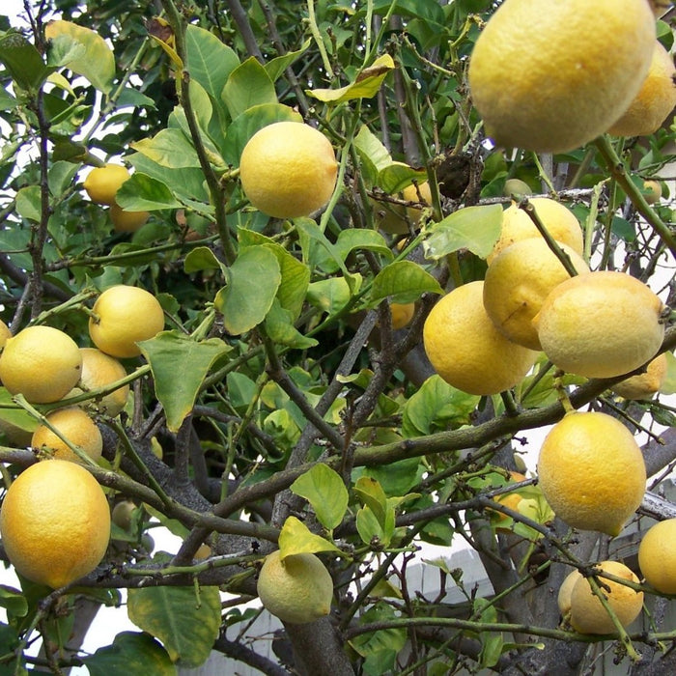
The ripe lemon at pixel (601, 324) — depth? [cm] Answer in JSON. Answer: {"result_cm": 80.6}
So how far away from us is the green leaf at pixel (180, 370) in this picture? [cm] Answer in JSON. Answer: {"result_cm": 99.6}
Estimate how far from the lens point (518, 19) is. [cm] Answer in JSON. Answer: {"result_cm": 67.6}
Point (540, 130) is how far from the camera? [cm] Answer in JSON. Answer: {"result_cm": 66.2}
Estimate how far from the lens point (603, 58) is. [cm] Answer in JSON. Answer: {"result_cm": 66.0}
